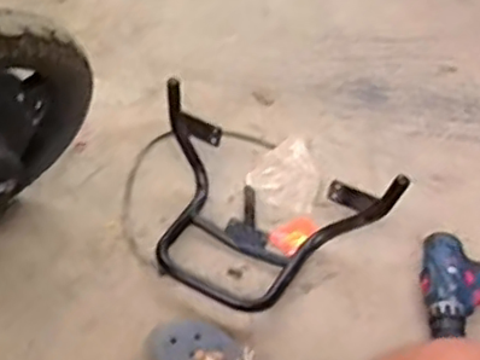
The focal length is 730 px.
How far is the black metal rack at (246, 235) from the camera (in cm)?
95.8
